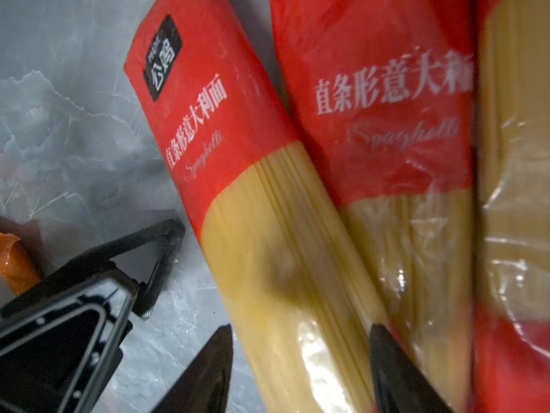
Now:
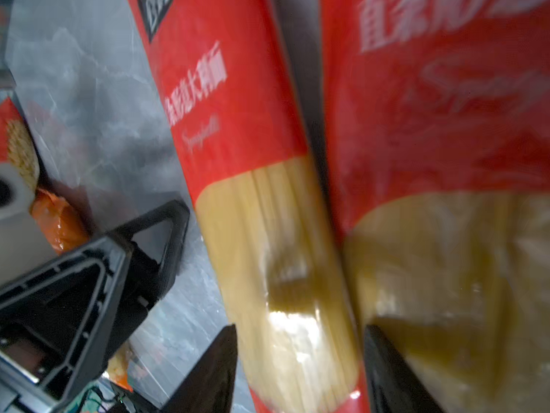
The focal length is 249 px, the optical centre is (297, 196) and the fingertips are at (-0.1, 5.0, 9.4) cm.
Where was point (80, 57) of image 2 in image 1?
[54, 97]
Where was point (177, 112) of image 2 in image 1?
[181, 147]
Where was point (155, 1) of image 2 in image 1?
[161, 66]
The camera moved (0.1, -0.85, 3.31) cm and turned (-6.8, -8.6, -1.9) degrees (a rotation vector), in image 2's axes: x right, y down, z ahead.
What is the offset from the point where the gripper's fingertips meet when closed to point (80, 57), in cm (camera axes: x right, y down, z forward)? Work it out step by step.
Same point in image 1: (54, 97)
Lens distortion: small
Corrected for the turn = (54, 97) rotated by (6.8, 8.6, 1.9) degrees = (111, 69)
Parallax in x = 111 - 80 = 31 px
Pixels from centre = 111 - 297 = -186 px
Depth = (focal length × move right - pixels from centre × move ahead) / parallax = (249 × 0.1 - (-186) × 3.31) / 31 = (24.9 - (-615.66)) / 31 = 640.56 / 31 = 20.7 cm
Right of the camera ≈ -18.2 cm
Down from the camera ≈ -10.9 cm
From the fingertips = (right, down, depth) - fingertips = (-18.2, -10.9, 20.7) - (-0.1, 5.0, 9.4) = (-18.1, -15.9, 11.3) cm
If I closed now, would that point be between the fingertips? no
